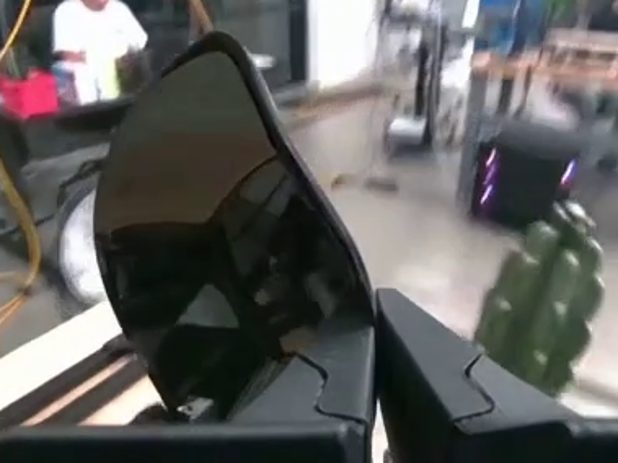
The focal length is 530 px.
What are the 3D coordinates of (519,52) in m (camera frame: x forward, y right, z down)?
(3.023, 1.238, -1.050)

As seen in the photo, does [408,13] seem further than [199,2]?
No

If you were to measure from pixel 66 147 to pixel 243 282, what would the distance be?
3.372m

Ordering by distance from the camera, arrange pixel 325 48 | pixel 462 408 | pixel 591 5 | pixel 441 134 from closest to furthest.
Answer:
pixel 462 408
pixel 591 5
pixel 441 134
pixel 325 48

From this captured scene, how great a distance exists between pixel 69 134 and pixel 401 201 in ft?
6.587

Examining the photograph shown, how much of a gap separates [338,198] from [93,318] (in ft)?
8.396

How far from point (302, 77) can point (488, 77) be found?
2.611m

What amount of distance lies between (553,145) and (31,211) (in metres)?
2.710

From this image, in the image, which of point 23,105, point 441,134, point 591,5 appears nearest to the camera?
point 23,105

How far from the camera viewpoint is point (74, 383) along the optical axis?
2.186ft

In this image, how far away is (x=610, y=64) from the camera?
2.680m

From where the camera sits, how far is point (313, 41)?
205.34 inches

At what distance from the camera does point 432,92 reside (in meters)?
3.680

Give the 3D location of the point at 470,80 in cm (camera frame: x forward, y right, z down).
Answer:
(316.9, 98.9, -92.4)

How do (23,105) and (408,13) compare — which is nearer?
(23,105)

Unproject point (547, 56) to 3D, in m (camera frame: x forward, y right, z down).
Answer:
(2.885, 1.340, -0.987)

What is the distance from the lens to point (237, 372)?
5.29 inches

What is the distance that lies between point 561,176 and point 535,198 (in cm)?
17.9

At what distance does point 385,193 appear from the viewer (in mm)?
3350

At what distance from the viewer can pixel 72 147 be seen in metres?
3.167

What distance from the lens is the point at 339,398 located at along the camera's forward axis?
6.3cm

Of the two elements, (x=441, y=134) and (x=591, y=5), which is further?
(x=441, y=134)

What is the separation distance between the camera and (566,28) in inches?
122.40
